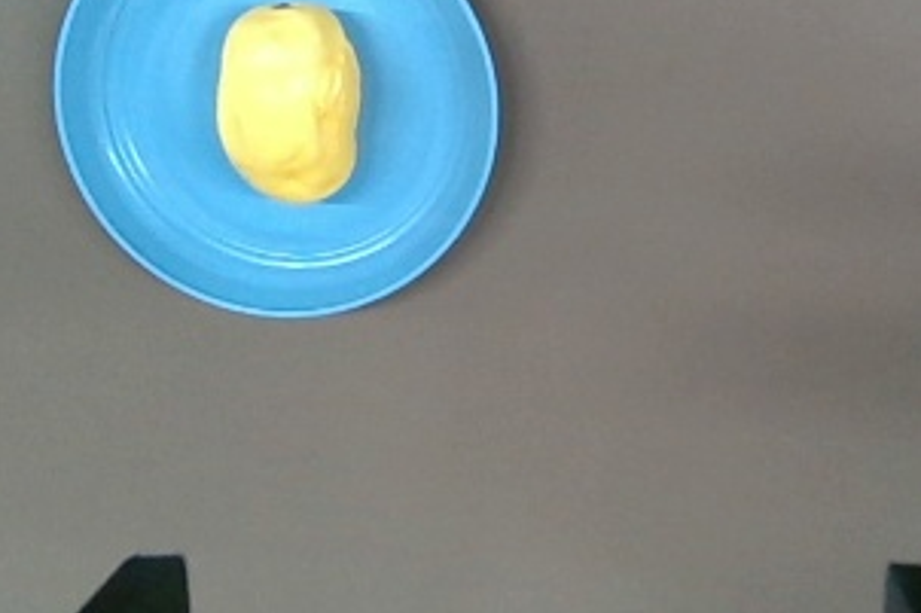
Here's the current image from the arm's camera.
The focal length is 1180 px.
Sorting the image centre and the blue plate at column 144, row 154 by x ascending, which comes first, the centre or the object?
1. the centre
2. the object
2
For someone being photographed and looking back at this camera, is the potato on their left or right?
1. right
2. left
1
